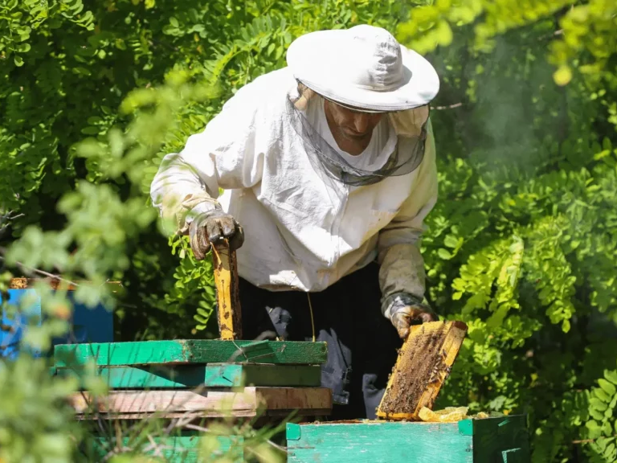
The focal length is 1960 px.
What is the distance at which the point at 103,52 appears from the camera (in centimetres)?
779

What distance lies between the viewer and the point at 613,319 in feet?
26.3

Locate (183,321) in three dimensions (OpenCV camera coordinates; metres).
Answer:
(-0.53, 0.38, 8.32)

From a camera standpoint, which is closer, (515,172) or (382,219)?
(382,219)

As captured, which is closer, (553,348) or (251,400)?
(251,400)

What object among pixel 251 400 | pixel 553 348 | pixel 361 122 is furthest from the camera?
pixel 553 348

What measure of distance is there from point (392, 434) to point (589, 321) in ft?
13.6

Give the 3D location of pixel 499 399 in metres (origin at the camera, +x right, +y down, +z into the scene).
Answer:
(0.77, 0.68, 7.88)

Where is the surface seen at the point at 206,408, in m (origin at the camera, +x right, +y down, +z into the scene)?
(-0.20, 0.35, 3.89)

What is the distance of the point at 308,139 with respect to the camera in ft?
17.8

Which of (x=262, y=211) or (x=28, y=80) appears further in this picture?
(x=28, y=80)

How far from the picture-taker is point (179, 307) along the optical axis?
803cm

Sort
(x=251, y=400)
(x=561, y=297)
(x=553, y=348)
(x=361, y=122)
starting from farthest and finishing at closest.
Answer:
1. (x=553, y=348)
2. (x=561, y=297)
3. (x=361, y=122)
4. (x=251, y=400)

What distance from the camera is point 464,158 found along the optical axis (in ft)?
26.9

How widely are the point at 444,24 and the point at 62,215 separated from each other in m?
5.21

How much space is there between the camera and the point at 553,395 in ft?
26.7

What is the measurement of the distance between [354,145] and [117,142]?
264 centimetres

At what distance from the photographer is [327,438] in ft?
14.2

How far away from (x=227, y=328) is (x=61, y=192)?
3209 millimetres

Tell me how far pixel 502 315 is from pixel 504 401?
93cm

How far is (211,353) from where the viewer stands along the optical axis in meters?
4.26

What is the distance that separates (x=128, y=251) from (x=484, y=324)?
154cm

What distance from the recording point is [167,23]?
807 cm
